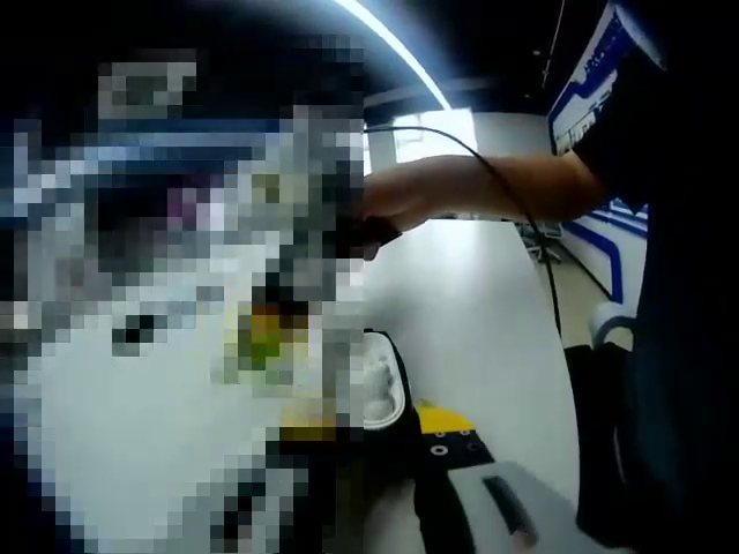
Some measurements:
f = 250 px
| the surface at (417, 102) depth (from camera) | 3.425 m. |
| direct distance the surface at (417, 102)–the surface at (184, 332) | 4.800 m. |
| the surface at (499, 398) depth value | 0.124 m. |
